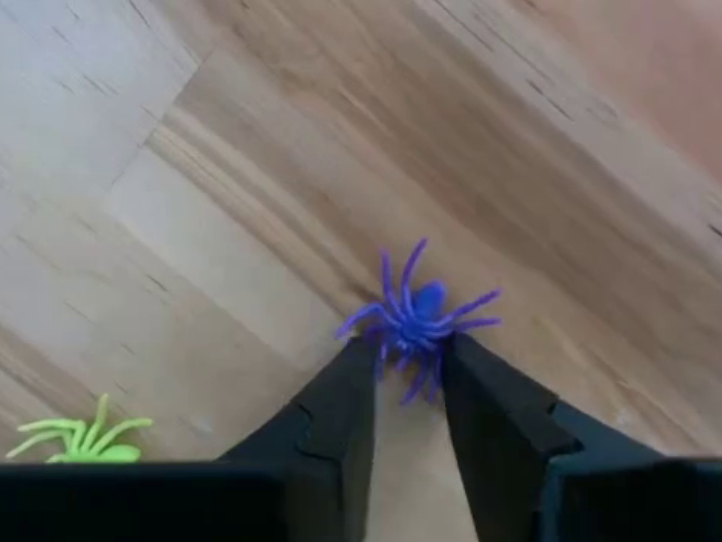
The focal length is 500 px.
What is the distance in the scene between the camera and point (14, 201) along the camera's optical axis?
0.108m

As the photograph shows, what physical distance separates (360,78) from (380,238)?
3.3cm

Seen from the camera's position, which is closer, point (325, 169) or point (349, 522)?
point (349, 522)

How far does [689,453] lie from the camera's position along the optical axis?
11.0 centimetres

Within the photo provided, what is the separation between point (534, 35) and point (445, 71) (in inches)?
0.77

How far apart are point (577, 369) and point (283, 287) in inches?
2.64

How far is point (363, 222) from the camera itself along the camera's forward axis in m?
0.106

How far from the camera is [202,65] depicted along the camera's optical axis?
4.08 inches

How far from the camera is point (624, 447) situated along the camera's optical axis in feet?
0.198

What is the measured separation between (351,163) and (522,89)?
0.127 feet

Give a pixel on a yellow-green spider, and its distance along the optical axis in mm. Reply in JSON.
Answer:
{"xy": [84, 438], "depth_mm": 113}

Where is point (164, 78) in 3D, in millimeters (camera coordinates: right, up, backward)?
(-41, 40, -104)

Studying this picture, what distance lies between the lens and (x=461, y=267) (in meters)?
0.107

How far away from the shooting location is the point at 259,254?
0.108 metres

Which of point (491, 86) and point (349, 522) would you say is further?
point (491, 86)

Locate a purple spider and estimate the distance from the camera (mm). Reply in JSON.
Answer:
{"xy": [416, 310], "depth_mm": 108}

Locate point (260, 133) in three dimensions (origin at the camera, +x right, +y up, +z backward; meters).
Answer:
(-0.021, 0.029, -0.105)

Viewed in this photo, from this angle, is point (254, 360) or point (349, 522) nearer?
point (349, 522)

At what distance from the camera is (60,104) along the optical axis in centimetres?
10.5
